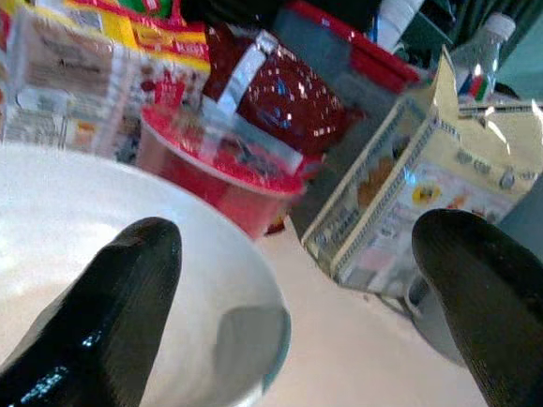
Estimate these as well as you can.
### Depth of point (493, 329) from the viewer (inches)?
2.9

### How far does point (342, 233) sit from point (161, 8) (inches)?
11.1

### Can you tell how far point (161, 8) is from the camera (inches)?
14.5

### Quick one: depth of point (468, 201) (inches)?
13.8

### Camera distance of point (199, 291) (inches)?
7.9

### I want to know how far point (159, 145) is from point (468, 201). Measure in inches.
11.0

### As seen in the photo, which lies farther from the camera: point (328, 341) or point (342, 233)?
point (342, 233)

